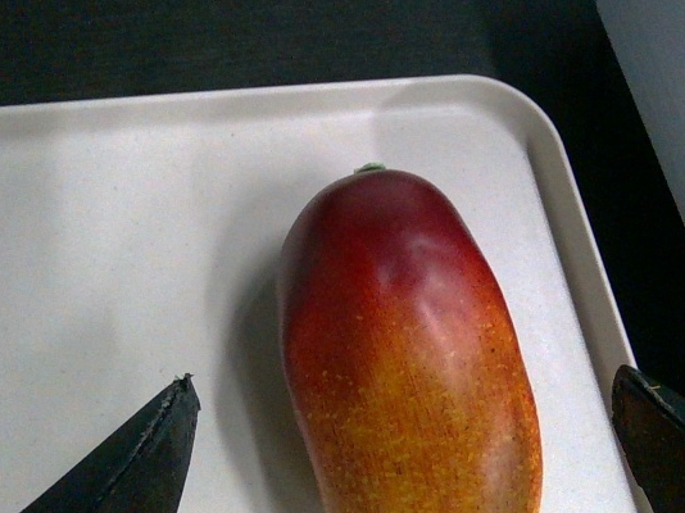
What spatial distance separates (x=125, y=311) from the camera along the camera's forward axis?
0.16m

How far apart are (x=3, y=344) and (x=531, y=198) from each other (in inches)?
7.07

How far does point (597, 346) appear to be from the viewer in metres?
0.17

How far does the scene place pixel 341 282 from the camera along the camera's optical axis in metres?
0.12

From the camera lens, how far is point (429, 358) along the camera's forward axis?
10.7 centimetres

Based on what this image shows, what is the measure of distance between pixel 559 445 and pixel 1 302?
179 mm

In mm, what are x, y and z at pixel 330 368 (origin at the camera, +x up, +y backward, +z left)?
(-24, -110, 3)

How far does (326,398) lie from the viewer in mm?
110

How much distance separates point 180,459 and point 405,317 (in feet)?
0.17

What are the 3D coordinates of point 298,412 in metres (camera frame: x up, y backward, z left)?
(-0.036, -0.117, 0.010)

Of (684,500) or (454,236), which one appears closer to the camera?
(684,500)

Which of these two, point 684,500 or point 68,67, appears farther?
point 68,67

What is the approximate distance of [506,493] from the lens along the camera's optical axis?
0.10 meters

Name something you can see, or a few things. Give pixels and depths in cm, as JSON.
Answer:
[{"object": "dark red mango", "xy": [408, 359], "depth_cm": 10.7}, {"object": "beige tray", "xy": [86, 207], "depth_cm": 17.3}]

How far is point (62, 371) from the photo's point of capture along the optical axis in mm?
156

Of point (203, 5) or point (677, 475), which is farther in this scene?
point (203, 5)

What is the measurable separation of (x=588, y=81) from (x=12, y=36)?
22.3 cm

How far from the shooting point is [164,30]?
20.2 cm
